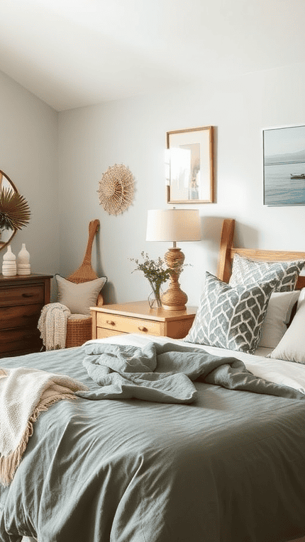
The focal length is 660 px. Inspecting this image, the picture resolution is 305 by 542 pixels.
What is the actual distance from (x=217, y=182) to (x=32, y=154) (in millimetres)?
1956

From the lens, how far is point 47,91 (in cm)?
562

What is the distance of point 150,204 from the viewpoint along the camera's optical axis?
5103 mm

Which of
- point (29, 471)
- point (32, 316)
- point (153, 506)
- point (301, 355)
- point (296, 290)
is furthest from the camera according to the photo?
point (32, 316)

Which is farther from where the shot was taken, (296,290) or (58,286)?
(58,286)

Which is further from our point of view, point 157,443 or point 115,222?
point 115,222

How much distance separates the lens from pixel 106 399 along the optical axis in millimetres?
2628

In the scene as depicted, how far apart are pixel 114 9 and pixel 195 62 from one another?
670 millimetres

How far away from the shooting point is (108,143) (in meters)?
5.45

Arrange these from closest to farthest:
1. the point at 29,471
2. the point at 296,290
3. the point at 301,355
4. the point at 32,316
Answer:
the point at 29,471 < the point at 301,355 < the point at 296,290 < the point at 32,316

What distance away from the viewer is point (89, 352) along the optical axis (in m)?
3.39

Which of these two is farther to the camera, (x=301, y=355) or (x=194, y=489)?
(x=301, y=355)

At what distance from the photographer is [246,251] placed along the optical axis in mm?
4359

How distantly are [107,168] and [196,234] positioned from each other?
1.34 metres

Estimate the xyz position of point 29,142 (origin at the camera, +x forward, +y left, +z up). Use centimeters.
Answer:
(575, 109, 113)

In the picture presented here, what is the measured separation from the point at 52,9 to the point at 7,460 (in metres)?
3.10

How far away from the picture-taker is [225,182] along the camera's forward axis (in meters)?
4.56

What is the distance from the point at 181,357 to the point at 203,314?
2.32 ft

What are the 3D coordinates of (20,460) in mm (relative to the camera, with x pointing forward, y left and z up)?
(2453, 487, -702)

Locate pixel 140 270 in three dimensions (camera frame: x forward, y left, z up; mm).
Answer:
(5233, 99, 6)

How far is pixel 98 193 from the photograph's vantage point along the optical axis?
5.58 meters

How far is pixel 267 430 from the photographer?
2.35 metres

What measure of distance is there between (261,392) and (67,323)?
8.61ft
